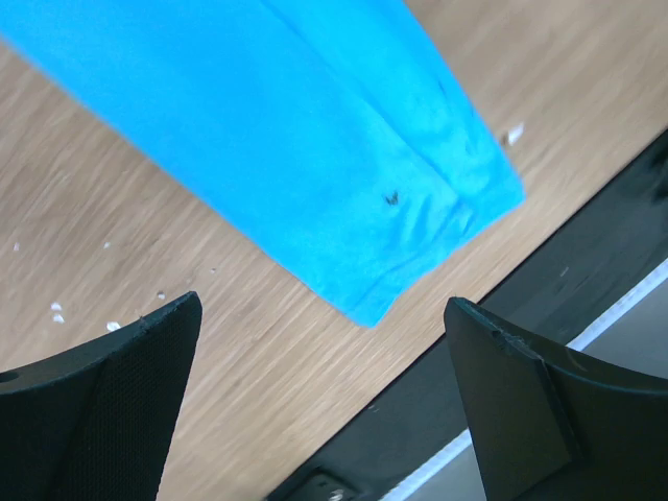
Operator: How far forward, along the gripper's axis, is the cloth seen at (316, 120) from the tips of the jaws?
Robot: About 16.4 centimeters along the axis.
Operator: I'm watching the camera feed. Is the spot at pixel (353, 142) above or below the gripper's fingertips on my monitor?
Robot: In the shot, the spot at pixel (353, 142) is above the gripper's fingertips.
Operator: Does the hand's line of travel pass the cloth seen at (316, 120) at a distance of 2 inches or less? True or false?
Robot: true
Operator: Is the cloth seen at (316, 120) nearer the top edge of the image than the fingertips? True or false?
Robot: True.
